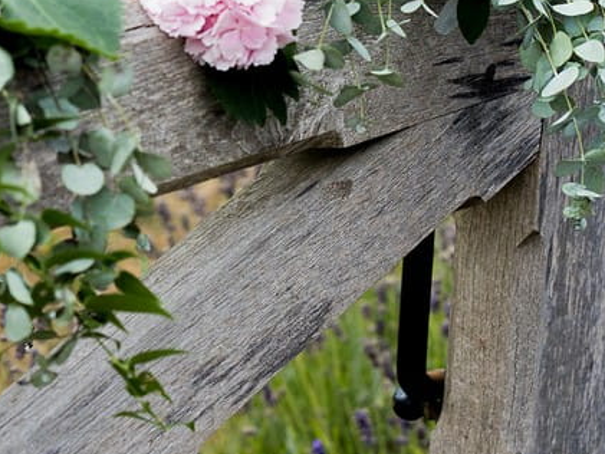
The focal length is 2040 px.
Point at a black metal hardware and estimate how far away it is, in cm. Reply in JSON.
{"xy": [417, 338], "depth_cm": 166.1}
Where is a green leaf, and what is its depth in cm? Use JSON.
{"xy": [65, 10], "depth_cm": 114.1}
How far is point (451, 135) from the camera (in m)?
1.472
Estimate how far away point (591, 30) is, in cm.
136.6
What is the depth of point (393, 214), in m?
1.450
